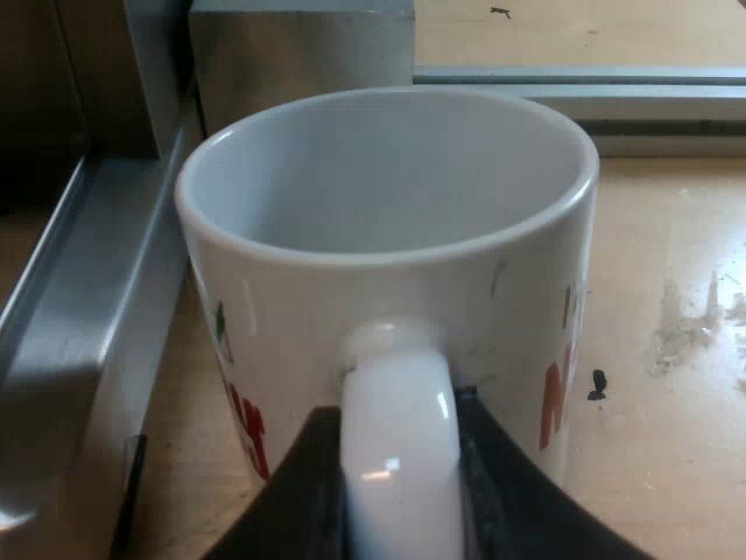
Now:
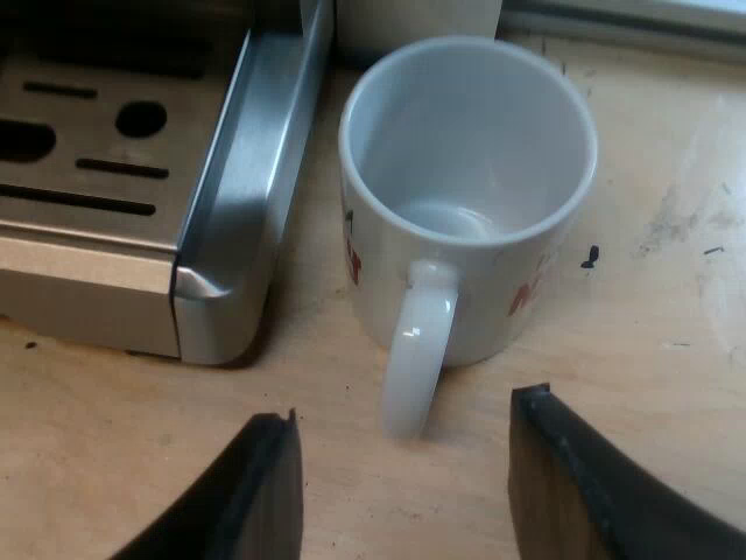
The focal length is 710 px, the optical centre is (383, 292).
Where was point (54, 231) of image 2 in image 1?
out of view
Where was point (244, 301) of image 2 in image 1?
[66, 526]
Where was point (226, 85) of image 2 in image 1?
[45, 219]
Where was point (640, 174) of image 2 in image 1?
[623, 279]
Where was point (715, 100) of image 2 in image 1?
[677, 193]
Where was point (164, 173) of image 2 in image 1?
out of view
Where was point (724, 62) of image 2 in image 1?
[672, 156]
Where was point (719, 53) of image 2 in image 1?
[664, 146]
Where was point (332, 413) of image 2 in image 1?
out of view
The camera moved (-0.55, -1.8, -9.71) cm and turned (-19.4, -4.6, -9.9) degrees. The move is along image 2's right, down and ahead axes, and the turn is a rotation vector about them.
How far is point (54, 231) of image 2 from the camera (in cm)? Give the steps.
Match in image 1: out of view, so can't triangulate
Estimated depth ~ 24.6 cm
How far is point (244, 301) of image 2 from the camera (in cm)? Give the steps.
Match in image 1: (66, 526)
Lens distortion: small
With the camera's turn undone = (66, 526) rotated by (19.4, 4.6, 9.9) degrees = (130, 227)
Shift in x = 130 - 244 = -114 px
Pixels from centre = 130 - 383 = -253 px
Depth = (focal length * move right - pixels from centre * move ahead) / shift = (710 * (-0.55) - (-253) * (-9.71)) / (-114) = (-390.5 - 2456.63) / (-114) = -2847.13 / (-114) = 25.0 cm
